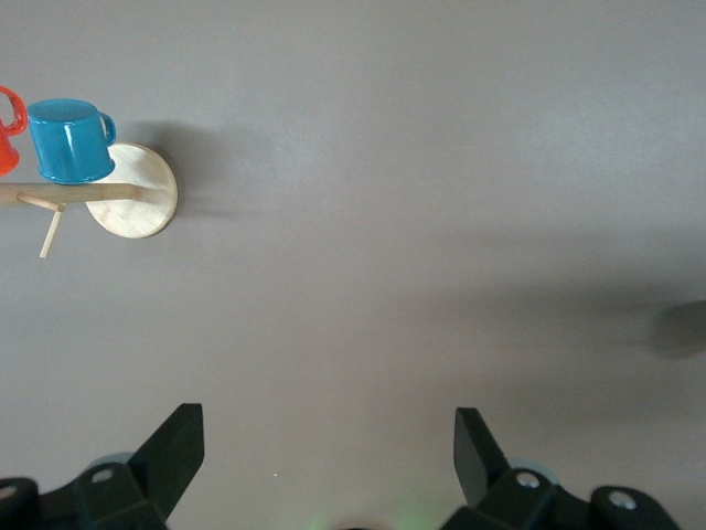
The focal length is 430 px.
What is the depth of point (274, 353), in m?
0.643
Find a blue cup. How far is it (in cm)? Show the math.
Location: (70, 138)
Endpoints: (71, 99), (71, 183)
Size in the image = 183 - 99 = 84 px
True size: about 9.1 cm
Distance = focal length * true size / size in the image = 430 * 9.1 / 84 = 46.6 cm
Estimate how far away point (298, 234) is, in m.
0.606
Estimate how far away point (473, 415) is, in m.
0.142
